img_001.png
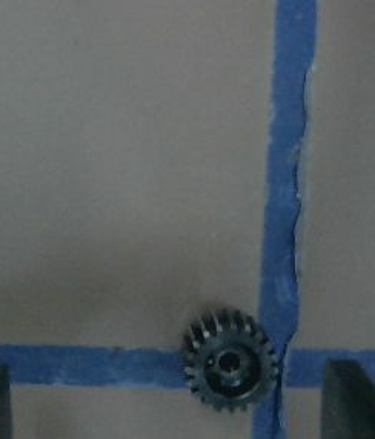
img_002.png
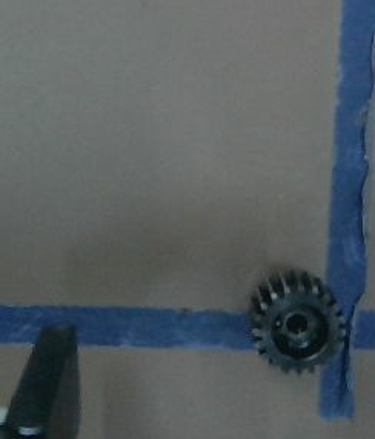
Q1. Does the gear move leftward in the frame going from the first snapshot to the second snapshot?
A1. no

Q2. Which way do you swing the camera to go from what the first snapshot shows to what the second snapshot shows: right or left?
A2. left

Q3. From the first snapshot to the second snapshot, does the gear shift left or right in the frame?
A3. right

